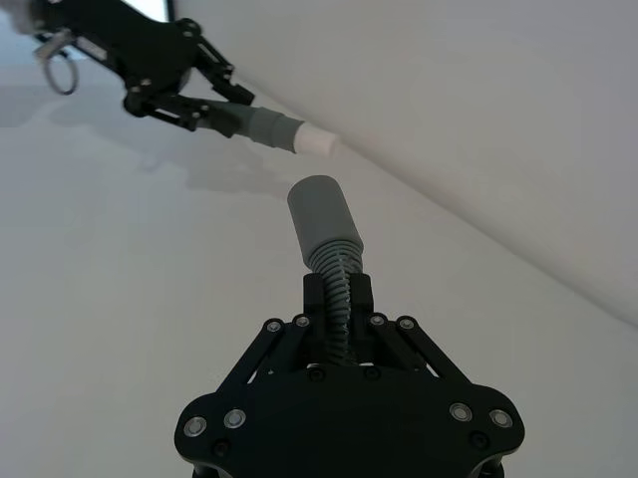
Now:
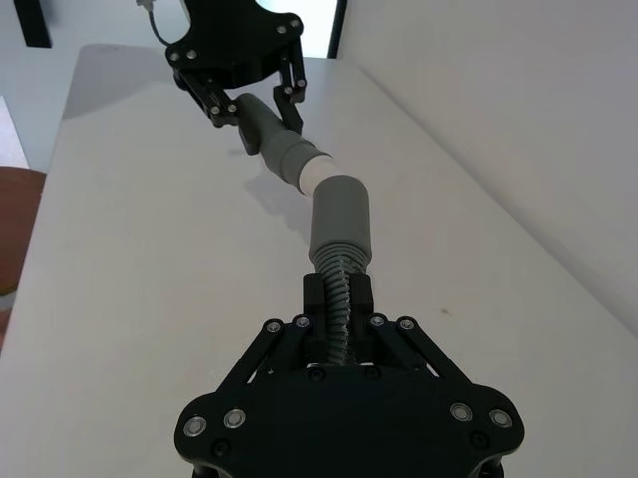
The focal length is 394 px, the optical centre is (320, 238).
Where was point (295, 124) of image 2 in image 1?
moved
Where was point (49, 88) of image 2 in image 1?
out of view
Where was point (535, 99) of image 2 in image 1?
[365, 55]
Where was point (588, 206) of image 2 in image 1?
[429, 142]
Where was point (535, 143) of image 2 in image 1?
[375, 96]
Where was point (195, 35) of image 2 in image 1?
moved
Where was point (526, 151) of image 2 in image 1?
[370, 105]
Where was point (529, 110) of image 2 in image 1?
[363, 66]
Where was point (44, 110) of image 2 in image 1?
out of view
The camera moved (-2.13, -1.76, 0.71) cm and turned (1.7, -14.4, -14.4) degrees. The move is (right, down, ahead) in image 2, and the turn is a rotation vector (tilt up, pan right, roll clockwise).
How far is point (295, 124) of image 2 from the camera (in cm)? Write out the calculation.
In image 1: it moved, so can't triangulate
Depth ≈ 23.5 cm
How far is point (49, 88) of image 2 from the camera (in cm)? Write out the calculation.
In image 1: out of view, so can't triangulate
Depth ≈ 100.3 cm
